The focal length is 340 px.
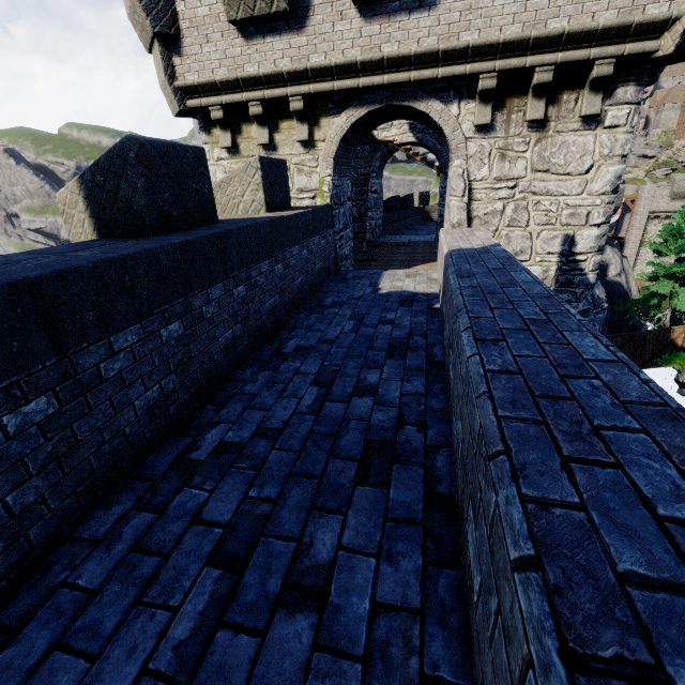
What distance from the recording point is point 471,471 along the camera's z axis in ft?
6.10

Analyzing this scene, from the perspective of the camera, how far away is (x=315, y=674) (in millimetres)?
1614

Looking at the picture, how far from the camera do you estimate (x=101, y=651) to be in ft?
5.78

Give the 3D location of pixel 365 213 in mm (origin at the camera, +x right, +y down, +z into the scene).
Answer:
(1089, -6101, 16203)

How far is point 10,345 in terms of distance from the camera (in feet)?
6.56

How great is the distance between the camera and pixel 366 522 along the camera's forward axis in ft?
7.66

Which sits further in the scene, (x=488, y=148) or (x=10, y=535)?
(x=488, y=148)

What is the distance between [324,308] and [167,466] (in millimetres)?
4151

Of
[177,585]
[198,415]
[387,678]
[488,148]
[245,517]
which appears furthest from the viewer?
[488,148]

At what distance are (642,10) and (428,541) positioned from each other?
9.02m

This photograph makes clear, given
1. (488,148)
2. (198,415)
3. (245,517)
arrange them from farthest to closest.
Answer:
(488,148), (198,415), (245,517)

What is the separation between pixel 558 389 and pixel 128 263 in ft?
10.4

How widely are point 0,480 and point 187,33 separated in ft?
30.8

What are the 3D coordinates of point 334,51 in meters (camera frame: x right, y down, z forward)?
(-0.16, -5.94, 7.00)

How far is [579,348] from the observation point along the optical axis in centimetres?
226

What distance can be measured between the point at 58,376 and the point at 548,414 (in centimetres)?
295

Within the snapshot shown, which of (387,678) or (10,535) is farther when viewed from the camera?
(10,535)

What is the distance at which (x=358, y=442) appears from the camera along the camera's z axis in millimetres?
3051

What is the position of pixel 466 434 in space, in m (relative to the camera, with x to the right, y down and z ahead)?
(0.77, 0.57, 2.13)

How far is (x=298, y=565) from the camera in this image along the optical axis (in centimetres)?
210

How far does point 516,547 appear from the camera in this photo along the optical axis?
1093mm

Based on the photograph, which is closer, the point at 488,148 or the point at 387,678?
the point at 387,678

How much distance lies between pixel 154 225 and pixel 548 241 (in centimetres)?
810
